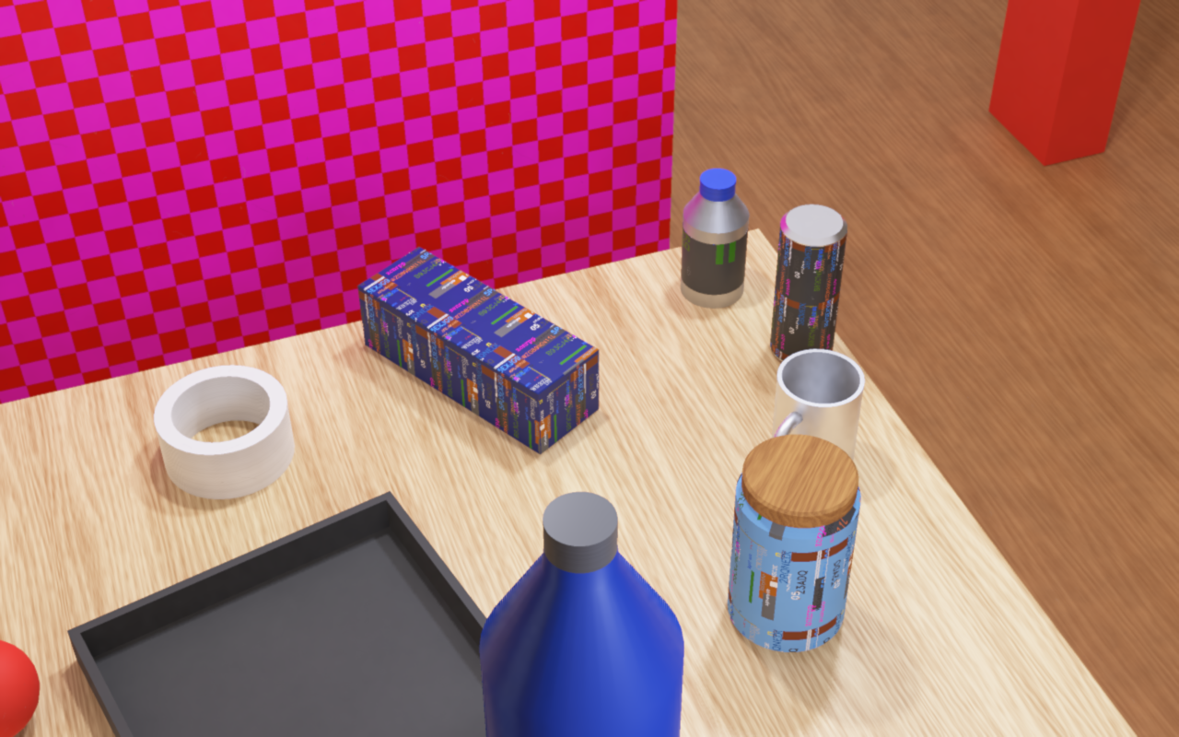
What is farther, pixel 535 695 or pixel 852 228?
pixel 852 228

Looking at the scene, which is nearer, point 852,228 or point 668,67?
point 668,67

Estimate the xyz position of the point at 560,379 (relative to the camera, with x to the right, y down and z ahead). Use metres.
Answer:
(-0.022, 0.008, 1.279)

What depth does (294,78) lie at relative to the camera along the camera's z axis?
5.006 feet

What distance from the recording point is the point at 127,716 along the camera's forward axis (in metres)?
1.12

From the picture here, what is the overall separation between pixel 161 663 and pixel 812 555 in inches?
17.93

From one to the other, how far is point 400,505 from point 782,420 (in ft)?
0.97

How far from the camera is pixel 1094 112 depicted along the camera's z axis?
2.66m

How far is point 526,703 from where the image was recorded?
68.1cm

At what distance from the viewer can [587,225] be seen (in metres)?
1.76

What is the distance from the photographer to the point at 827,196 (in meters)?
2.64

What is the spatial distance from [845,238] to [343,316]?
0.62 m

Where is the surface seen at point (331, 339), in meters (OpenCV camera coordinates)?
(-0.221, -0.025, 1.414)

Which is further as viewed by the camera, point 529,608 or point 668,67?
point 668,67

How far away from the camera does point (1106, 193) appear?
2.64 metres

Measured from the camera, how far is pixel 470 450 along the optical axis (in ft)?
4.30

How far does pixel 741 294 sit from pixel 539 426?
262 millimetres
